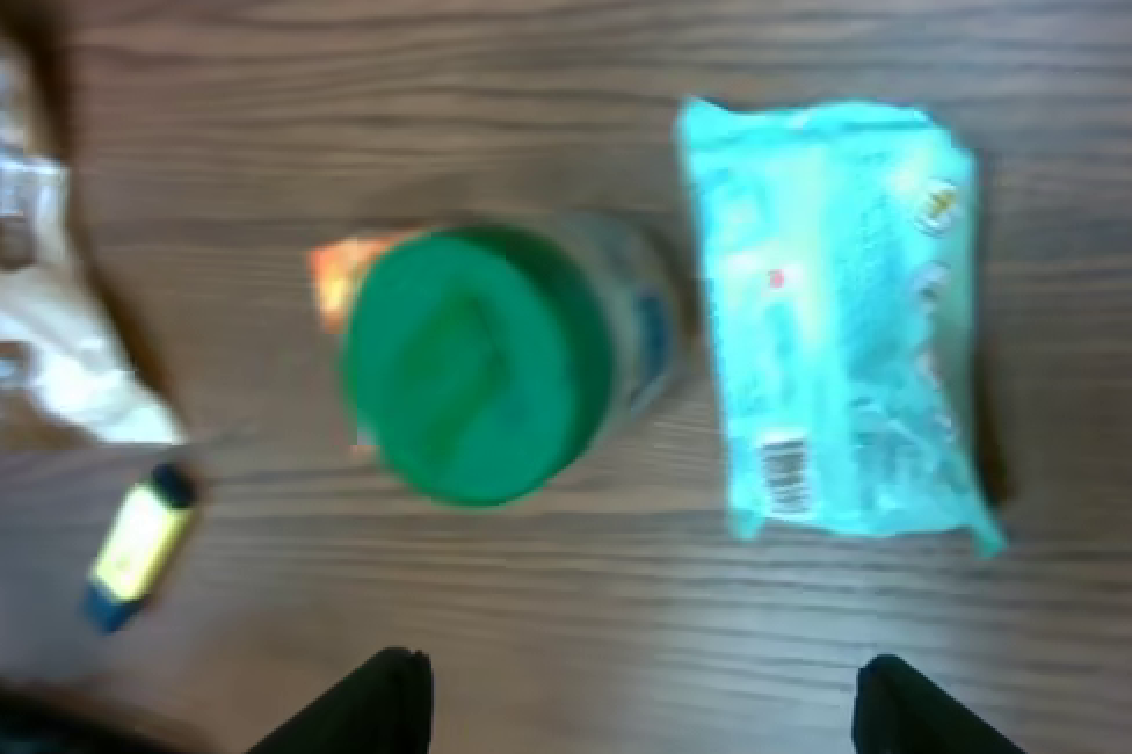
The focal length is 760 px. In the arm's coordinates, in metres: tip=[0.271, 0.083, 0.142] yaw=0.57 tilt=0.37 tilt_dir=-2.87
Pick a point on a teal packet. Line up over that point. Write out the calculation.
Teal packet: at (843, 325)
Where the gripper would land: (807, 411)
Offset right in the image ≈ 0.008 m
Offset up in the image ≈ 0.025 m
Image right, in the arm's axes = (cos(yaw), sin(yaw)) = (cos(0.57), sin(0.57)) = (0.842, 0.540)
Image up, in the arm's axes = (-sin(yaw), cos(yaw)) = (-0.540, 0.842)
Move = offset right × image right + offset up × image up = 0.008 × (0.842, 0.540) + 0.025 × (-0.540, 0.842) = (-0.007, 0.025) m
Goal = tip + move = (0.271, 0.083) + (-0.007, 0.025) = (0.264, 0.108) m
Distance to move = √((-0.007)² + 0.025²) = 0.026 m
Lined up already (within 0.02 m)? 0.026 ≥ 0.02, so no
